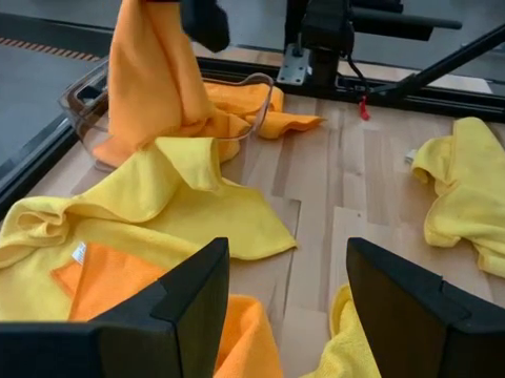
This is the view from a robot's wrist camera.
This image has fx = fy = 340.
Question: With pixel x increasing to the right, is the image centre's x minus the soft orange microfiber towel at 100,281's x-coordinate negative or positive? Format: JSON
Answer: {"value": "positive"}

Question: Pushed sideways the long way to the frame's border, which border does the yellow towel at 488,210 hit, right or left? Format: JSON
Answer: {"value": "left"}

